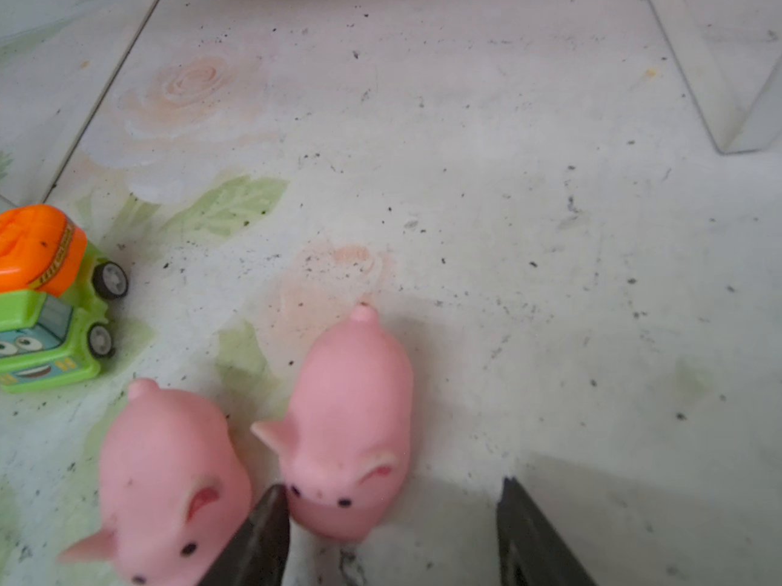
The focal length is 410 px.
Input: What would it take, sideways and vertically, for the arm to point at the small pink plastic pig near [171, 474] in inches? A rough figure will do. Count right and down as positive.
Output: (-2, +0)
